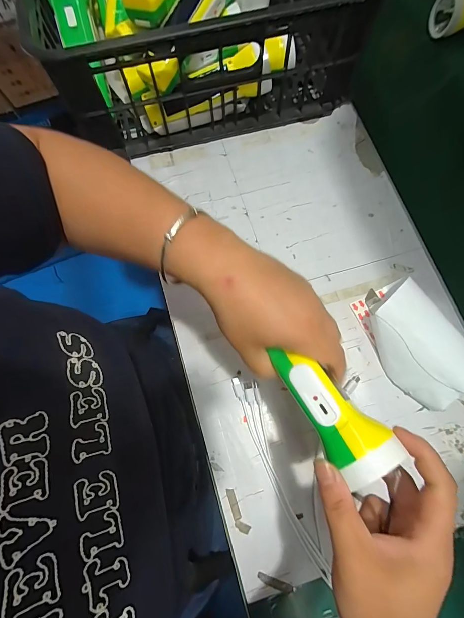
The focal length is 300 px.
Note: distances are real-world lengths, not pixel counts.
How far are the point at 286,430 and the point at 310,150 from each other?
37.4 cm

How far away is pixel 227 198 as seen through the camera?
0.41 m

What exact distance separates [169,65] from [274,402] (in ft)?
1.30

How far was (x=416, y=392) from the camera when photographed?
322mm

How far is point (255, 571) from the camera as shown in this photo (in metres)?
0.29

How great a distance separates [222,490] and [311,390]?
0.18 m

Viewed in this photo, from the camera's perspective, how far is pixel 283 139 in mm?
442

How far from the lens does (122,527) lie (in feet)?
0.59

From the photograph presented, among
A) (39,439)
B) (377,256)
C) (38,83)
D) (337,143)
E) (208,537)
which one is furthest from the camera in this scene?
(38,83)

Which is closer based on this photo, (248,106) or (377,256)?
(377,256)

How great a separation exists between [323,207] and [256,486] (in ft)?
1.15

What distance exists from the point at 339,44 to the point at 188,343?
1.274 ft

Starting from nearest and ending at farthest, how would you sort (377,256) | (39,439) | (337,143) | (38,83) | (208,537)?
(39,439) < (208,537) < (377,256) < (337,143) < (38,83)

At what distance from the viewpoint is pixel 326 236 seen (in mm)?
395

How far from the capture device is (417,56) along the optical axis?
22.19 inches

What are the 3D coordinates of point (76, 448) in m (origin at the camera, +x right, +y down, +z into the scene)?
(-0.095, 0.086, 0.181)

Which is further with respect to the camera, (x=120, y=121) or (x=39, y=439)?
(x=120, y=121)

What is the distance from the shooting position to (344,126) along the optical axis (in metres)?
0.45

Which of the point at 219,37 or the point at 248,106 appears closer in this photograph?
the point at 219,37

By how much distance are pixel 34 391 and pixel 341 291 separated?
0.33 meters

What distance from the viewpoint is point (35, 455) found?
162 mm

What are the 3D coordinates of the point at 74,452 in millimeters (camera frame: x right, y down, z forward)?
(-95, 88, 180)

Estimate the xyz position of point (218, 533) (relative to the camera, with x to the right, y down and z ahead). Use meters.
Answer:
(-0.014, 0.249, 0.321)
